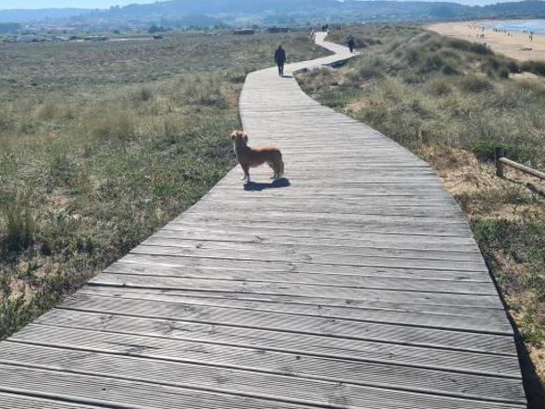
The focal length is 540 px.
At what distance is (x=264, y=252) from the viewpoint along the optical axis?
475cm

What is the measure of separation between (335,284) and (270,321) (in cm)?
73

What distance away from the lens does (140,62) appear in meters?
48.4

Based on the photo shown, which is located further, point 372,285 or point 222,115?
point 222,115

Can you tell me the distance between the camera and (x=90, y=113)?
16.9 metres

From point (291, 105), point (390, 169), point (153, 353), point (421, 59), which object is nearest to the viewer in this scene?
point (153, 353)

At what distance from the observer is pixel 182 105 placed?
18094mm

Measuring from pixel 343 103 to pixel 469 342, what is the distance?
13596 mm

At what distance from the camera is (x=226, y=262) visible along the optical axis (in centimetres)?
454

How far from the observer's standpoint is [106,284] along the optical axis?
4143mm

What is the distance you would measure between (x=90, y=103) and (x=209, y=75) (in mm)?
7240

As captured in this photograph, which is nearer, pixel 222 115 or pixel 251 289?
pixel 251 289

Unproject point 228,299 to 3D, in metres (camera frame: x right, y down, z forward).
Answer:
(-0.32, 0.68, 3.88)

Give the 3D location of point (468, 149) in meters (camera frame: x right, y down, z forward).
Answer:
(3.88, -1.09, 10.85)

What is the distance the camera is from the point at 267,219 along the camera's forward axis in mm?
5610

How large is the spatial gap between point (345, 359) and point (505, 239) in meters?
4.18

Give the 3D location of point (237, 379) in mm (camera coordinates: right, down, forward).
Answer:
(-192, 955, 2951)

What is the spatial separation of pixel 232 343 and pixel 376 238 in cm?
217

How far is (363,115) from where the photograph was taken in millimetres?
13495

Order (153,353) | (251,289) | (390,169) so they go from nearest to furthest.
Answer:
(153,353) → (251,289) → (390,169)

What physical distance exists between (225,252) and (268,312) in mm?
1195

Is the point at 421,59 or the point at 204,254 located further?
the point at 421,59

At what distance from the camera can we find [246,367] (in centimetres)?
306
